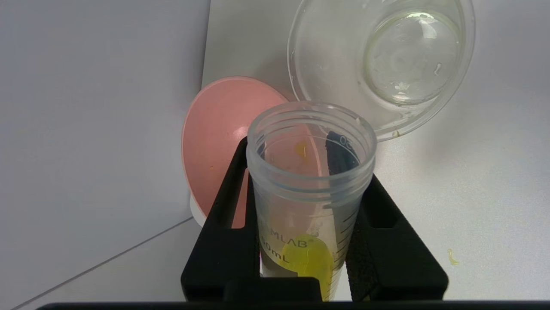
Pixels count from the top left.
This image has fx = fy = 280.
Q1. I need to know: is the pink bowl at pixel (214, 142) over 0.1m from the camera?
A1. Yes

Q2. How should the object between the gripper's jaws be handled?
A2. Gently and upright, without squeezing hard

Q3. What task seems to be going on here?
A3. The gripper seems to be moving or pouring from a container near some bowls.

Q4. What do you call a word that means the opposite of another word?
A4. An antonym

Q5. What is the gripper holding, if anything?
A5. A clear plastic container

